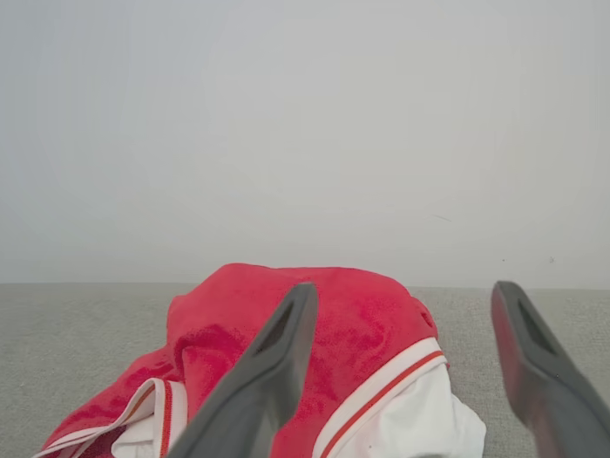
What's the distance between the garment located at (369,334) and the spot at (251,52) (cm)? Answer: 41.0 cm.
Could you estimate how far the spot at (529,123) is from the camera (cm)? Answer: 48.0 cm.
what is distance between the spot at (529,123) and the spot at (385,143)
Answer in cm. Answer: 17.9 cm.
Please identify which of the garment located at (369,334) and the spot at (385,143) is nearest the camera. Answer: The garment located at (369,334).
I want to know how far the spot at (22,210) is from the camera. Answer in cm. Answer: 75.1 cm.
So how far away from us is the spot at (336,26) in this picture (cm)? Answer: 50.5 cm.
